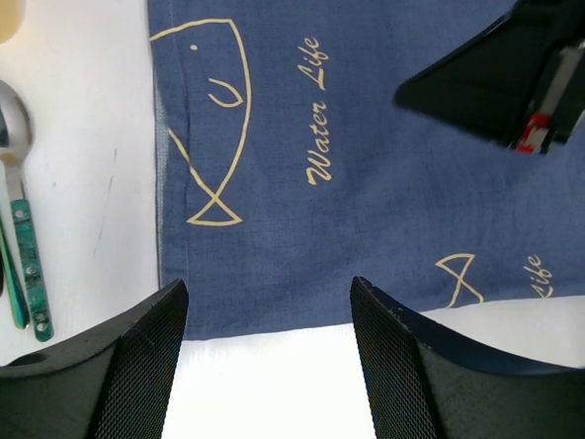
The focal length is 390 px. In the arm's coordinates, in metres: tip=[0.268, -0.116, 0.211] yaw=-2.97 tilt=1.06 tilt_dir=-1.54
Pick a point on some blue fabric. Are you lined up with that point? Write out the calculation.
Blue fabric: at (318, 185)
Spot straight below the gripper: (218, 296)
Gap right in the picture ~ 0.096 m
Gap up in the picture ~ 0.106 m
Picture right, in the arm's axes = (cos(yaw), sin(yaw)) = (cos(-2.97), sin(-2.97)) = (-0.985, -0.171)
Picture up, in the arm's axes = (-sin(yaw), cos(yaw)) = (0.171, -0.985)
Move = gap right * picture right + gap up * picture up = 0.096 * (-0.985, -0.171) + 0.106 * (0.171, -0.985) = (-0.076, -0.121) m
Goal = tip + move = (0.268, -0.116) + (-0.076, -0.121) = (0.192, -0.237) m
Length of the move = sqrt((-0.076)**2 + (-0.121)**2) = 0.143 m
Lined up (within 0.02 m)? 0.143 >= 0.02, so no
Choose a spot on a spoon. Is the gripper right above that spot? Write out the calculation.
Spoon: at (2, 119)
Spot straight below the gripper: (218, 296)
Gap right in the picture ~ -0.175 m
Gap up in the picture ~ 0.139 m
Picture right, in the arm's axes = (cos(yaw), sin(yaw)) = (cos(-2.97), sin(-2.97)) = (-0.985, -0.171)
Picture up, in the arm's axes = (-sin(yaw), cos(yaw)) = (0.171, -0.985)
Move = gap right * picture right + gap up * picture up = -0.175 * (-0.985, -0.171) + 0.139 * (0.171, -0.985) = (0.196, -0.107) m
Goal = tip + move = (0.268, -0.116) + (0.196, -0.107) = (0.464, -0.223) m
Length of the move = sqrt(0.196**2 + (-0.107)**2) = 0.223 m
Lined up (within 0.02 m)? 0.223 >= 0.02, so no
